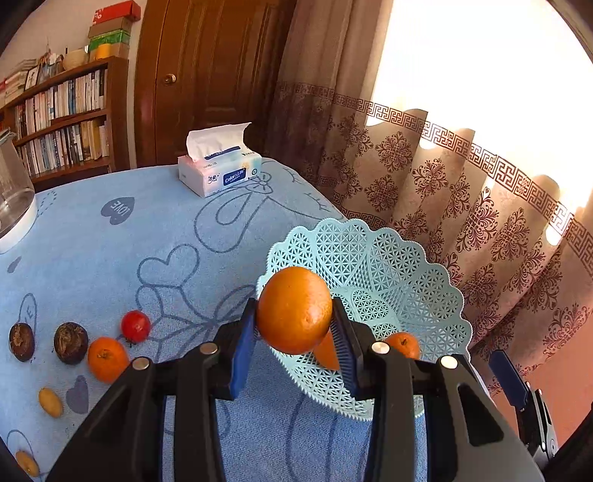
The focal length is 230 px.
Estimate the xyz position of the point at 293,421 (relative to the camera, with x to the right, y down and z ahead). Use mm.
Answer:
(-2, 141, 142)

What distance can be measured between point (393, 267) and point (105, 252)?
360 mm

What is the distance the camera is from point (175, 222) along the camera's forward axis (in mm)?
288

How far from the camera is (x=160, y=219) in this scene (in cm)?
28.5

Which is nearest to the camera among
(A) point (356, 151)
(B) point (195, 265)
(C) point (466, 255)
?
(B) point (195, 265)

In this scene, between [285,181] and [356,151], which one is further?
[356,151]

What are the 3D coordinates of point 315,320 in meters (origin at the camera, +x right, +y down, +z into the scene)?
(0.008, 0.035, 0.099)

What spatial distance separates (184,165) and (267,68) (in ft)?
3.559

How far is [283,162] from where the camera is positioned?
3.421 feet

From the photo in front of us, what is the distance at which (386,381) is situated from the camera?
0.058 metres

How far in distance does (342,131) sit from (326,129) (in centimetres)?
7.4

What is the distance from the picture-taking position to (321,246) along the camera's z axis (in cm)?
26.0

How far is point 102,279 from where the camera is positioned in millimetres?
191

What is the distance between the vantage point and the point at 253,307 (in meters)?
0.107

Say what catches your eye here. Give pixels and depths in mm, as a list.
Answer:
- pale blue lattice basket (391,266): 267 mm
- tomato (136,326): 153 mm
- tissue pack (219,170): 343 mm
- blue tabletop (107,251): 221 mm
- large orange (294,311): 97 mm

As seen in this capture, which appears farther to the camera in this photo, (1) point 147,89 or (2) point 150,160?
(2) point 150,160

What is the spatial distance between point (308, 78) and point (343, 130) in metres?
0.280

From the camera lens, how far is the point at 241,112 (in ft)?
3.789
